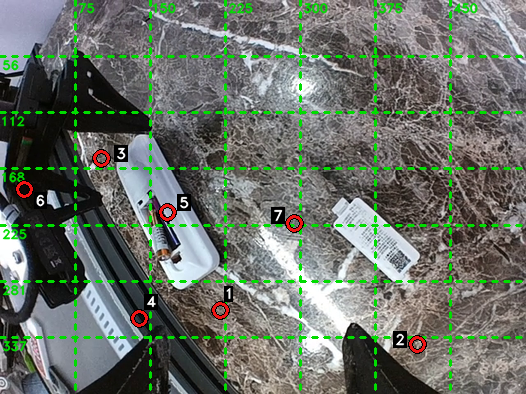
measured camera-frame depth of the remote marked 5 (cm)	20.5
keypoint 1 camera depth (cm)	21.1
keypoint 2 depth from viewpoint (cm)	14.8
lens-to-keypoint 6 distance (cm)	16.0
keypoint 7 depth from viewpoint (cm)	18.5
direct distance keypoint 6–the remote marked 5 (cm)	11.4
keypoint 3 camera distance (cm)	27.3
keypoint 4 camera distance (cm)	25.3
